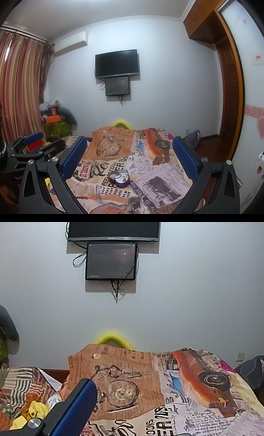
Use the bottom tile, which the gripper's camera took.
How far is the smaller screen at pixel x=111, y=261 from me, looking through this camera?
A) 149cm
B) 100cm
Answer:
A
How far is it from the newspaper-print bedspread at pixel x=213, y=423 over to the smaller screen at pixel x=111, y=261?
A) 133cm
B) 82cm
Answer:
A
the depth at the newspaper-print bedspread at pixel x=213, y=423?
A) 25cm
B) 48cm
Answer:
B
Distance, the surface at x=152, y=259 to the surface at x=218, y=242?
A) 95cm
B) 60cm
C) 24cm
D) 38cm
Answer:
B
